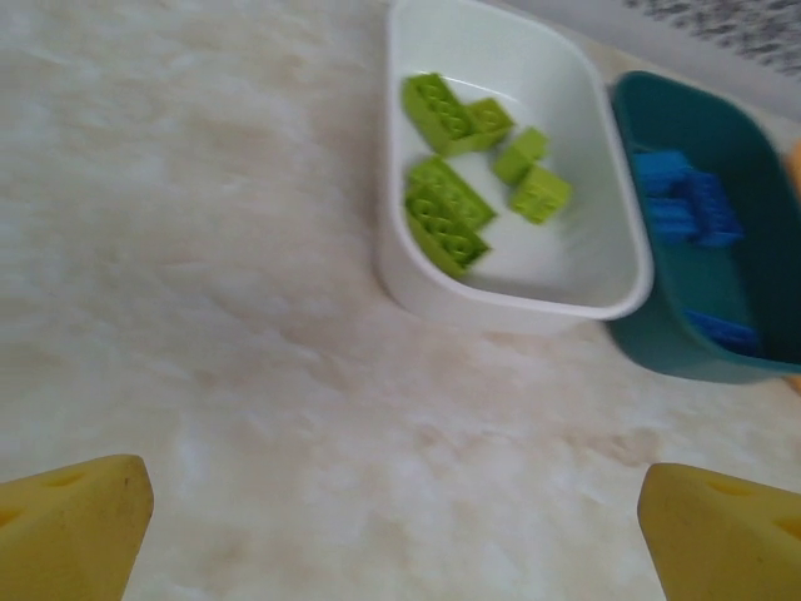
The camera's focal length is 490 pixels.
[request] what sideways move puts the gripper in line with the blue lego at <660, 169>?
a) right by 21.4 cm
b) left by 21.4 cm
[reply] a) right by 21.4 cm
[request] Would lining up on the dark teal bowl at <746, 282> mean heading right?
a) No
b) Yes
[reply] b) Yes
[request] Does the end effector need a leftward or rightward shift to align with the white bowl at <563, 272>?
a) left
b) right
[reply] b) right
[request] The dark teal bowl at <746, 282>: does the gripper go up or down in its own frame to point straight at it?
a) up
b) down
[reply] b) down
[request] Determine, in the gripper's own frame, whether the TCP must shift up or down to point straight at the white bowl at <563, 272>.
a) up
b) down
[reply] b) down
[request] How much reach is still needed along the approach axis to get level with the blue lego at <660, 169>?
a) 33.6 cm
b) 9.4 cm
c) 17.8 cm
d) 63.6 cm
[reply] a) 33.6 cm
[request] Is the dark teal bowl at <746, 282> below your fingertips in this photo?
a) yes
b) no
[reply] b) no
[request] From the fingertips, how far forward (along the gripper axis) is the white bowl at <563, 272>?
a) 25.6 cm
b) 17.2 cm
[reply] a) 25.6 cm
